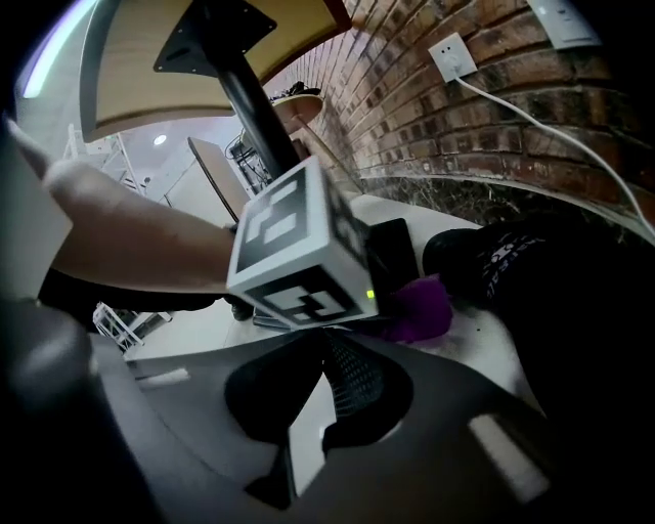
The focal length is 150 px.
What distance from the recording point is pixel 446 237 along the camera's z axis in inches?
8.34

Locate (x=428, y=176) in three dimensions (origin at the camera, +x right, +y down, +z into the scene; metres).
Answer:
(0.339, -0.270, 0.429)

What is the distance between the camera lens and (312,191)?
0.069 metres

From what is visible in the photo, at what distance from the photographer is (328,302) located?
80mm

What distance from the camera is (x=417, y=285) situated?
6.88 inches

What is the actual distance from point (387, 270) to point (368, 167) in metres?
0.839

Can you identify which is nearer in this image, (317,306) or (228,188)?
(317,306)

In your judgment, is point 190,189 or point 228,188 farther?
point 228,188

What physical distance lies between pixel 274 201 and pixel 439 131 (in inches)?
19.34

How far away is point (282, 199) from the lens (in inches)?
3.14

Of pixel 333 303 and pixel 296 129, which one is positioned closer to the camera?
pixel 333 303

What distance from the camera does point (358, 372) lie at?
0.070 metres

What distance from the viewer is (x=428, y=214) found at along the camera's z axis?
18.46 inches

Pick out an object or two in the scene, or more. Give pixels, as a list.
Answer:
- black table leg (243,91)

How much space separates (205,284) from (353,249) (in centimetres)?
11.5

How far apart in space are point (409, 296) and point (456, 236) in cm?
12.1

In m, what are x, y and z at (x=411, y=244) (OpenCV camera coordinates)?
(0.208, -0.032, 0.351)

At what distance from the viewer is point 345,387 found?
7.8cm
